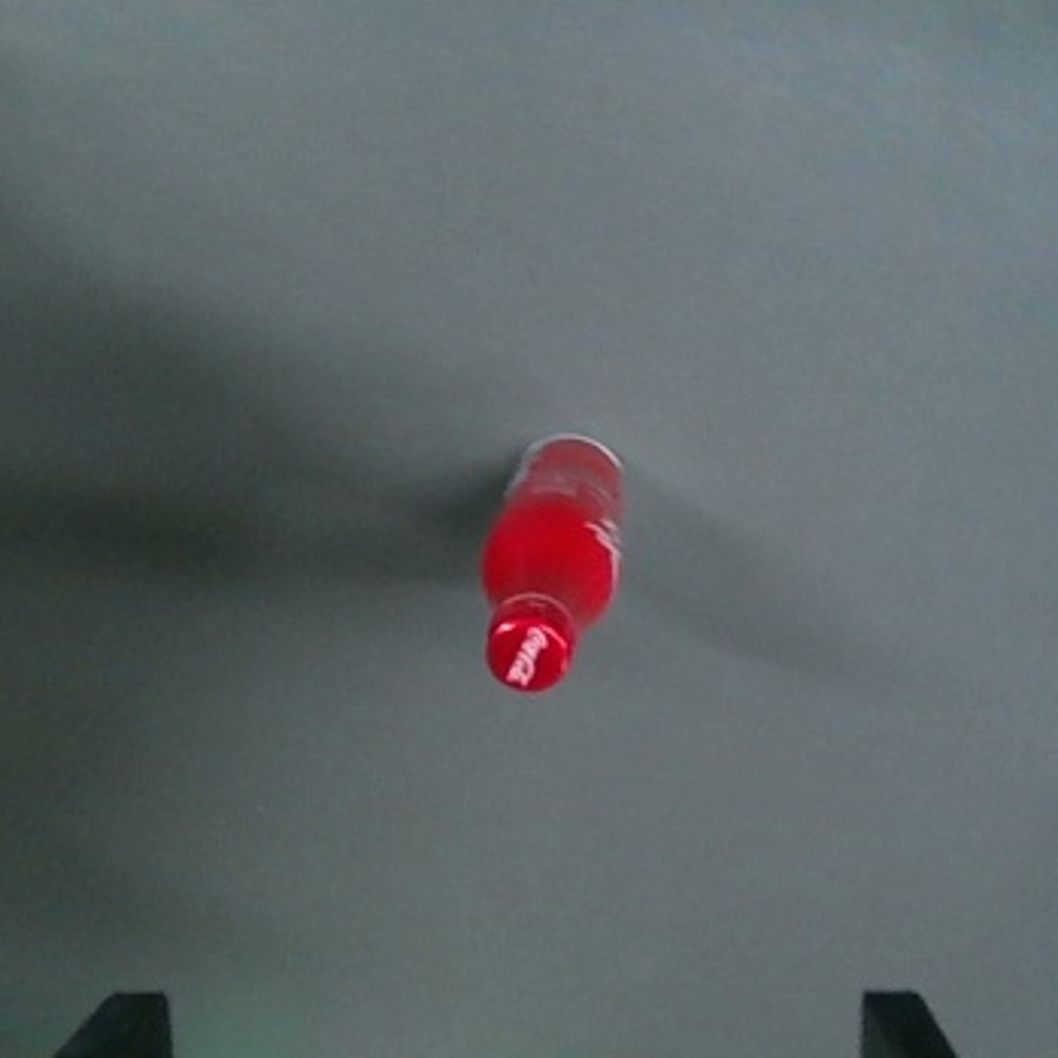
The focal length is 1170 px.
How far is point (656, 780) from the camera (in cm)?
61.0
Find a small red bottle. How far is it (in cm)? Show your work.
Position in the image: (553, 538)
Opposite edges: (483, 565), (616, 565)
Size in pixels = 616 - 483 = 133 px
Real size ≈ 4.9 cm
Depth = focal length × real size / size in pixels = 1170 × 4.9 / 133 = 43.1 cm
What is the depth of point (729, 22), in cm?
47.3
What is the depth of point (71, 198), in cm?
51.2
